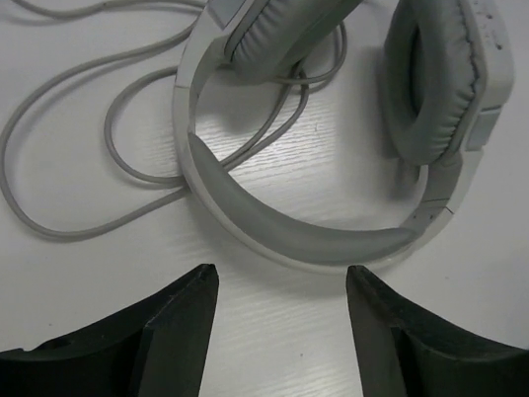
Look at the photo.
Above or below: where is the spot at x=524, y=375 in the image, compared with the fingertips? below
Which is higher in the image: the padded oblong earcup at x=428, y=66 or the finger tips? the padded oblong earcup at x=428, y=66
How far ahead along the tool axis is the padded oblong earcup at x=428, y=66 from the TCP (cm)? 12.9 cm
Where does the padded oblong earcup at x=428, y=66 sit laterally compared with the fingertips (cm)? right by 8.3 cm
